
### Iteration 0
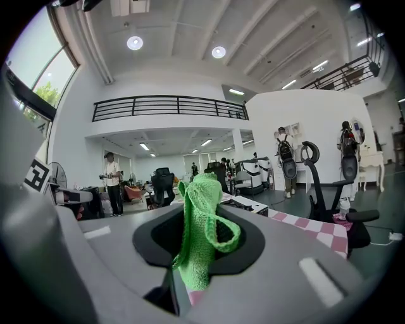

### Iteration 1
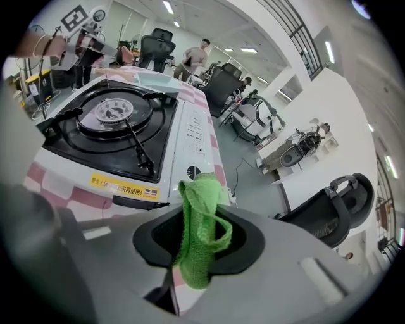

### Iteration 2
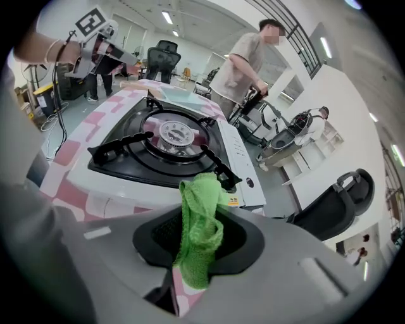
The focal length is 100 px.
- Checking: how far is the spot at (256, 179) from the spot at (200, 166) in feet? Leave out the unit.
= 0.5
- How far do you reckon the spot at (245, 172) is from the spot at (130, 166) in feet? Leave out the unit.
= 0.7
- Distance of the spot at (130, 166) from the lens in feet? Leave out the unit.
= 0.3
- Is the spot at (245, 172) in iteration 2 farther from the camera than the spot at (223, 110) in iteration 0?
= no
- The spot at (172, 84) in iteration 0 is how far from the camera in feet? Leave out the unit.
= 10.3
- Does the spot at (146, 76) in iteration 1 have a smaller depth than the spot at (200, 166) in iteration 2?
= no
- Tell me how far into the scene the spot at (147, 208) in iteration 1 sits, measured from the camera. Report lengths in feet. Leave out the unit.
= 0.3
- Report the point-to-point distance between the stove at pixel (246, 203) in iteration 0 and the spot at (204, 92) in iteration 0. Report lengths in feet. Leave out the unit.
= 14.2
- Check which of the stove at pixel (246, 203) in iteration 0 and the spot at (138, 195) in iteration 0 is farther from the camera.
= spot at (138, 195) in iteration 0
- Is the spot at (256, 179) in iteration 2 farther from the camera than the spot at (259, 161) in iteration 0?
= no
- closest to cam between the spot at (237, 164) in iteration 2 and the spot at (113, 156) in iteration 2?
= spot at (113, 156) in iteration 2
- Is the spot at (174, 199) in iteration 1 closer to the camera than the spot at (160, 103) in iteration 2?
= yes
